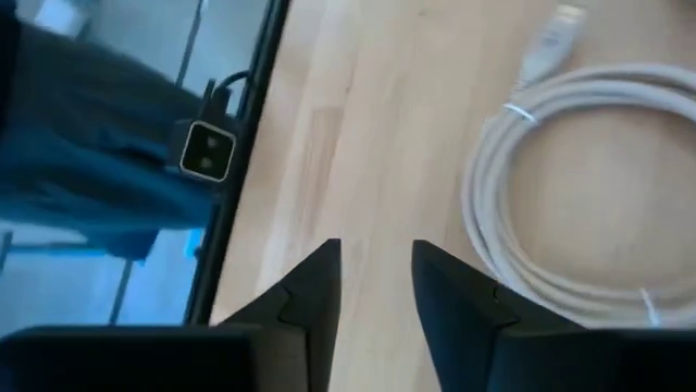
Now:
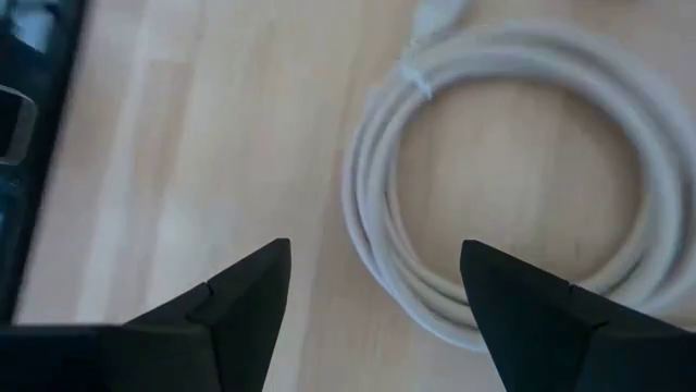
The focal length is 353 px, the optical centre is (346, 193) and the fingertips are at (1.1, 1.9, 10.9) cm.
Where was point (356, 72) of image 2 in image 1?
[472, 109]
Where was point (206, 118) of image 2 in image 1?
[353, 149]
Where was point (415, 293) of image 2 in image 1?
[530, 286]
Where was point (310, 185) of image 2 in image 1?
[435, 197]
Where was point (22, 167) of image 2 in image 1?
[224, 185]
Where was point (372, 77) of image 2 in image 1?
[488, 112]
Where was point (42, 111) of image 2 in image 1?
[239, 147]
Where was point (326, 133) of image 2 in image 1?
[448, 156]
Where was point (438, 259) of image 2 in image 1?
[547, 259]
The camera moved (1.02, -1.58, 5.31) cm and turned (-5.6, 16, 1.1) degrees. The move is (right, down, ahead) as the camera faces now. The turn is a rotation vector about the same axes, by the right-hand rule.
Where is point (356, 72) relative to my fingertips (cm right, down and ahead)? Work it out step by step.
Match in image 1: (472, 109)
Lens distortion: small, but there's too little parallax to triangulate reliably
Estimated depth: about 17.2 cm
Right of the camera = (x - centre x) * depth / focal length = (356 - 346) * 17.2 / 353 = 0.5 cm
Down from the camera = (y - centre y) * depth / focal length = (72 - 193) * 17.2 / 353 = -5.9 cm
From the fingertips = (right, down, depth) - fingertips = (0.5, -5.9, 17.2) - (1.1, 1.9, 10.9) = (-0.6, -7.8, 6.3) cm
Between the fingers? no
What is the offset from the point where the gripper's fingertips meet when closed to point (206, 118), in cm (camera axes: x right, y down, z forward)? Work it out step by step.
Match in image 1: (353, 149)
Lens distortion: small
Corrected for the turn = (353, 149) rotated by (5.6, -16, -1.1) degrees = (250, 112)
Disparity in x = 250 - 206 = 44 px
Pixels from centre = 250 - 346 = -96 px
Depth = (focal length * move right - pixels from centre * move ahead) / disparity = (353 * 1.02 - (-96) * 5.31) / 44 = (360.06 - (-509.76)) / 44 = 869.82 / 44 = 19.8 cm
Right of the camera: about -8.0 cm
Down from the camera: about -4.3 cm
From the fingertips = (right, down, depth) - fingertips = (-8.0, -4.3, 19.8) - (1.1, 1.9, 10.9) = (-9.1, -6.2, 8.9) cm
Between the fingers? no
